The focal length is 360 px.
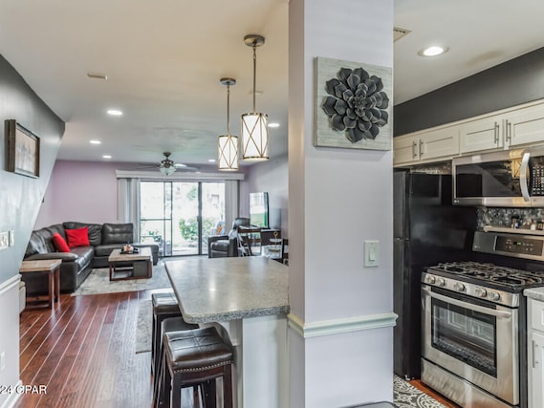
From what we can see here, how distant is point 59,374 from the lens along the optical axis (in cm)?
306

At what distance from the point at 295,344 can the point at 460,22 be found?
1.99 metres

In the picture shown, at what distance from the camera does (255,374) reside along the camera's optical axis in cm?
179

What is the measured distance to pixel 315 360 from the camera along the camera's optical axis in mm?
1626

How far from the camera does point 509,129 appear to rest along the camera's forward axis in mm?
2519

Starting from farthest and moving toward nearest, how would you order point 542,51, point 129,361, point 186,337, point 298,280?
point 129,361, point 542,51, point 186,337, point 298,280

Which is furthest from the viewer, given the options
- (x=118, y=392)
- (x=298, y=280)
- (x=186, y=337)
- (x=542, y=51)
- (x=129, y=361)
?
(x=129, y=361)

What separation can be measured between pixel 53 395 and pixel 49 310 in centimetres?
252

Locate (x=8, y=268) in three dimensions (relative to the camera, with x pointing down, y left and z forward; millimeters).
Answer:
(459, 1889, 2642)

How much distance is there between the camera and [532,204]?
235 centimetres

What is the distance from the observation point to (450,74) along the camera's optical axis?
2.79 metres

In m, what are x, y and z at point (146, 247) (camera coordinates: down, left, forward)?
(0.98, 2.79, 8.13)

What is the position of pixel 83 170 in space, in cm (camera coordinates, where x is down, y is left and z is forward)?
(-82, 461, 898)

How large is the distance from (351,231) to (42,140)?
131 inches

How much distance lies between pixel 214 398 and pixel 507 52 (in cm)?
297

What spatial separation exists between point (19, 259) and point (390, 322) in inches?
110

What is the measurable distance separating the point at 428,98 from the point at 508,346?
2.12 m

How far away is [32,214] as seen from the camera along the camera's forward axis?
319cm

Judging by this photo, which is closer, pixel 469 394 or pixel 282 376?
pixel 282 376

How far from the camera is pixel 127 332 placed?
13.3ft

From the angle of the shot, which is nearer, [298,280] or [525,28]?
[298,280]

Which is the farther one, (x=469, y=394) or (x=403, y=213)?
(x=403, y=213)

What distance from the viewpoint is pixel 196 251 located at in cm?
990
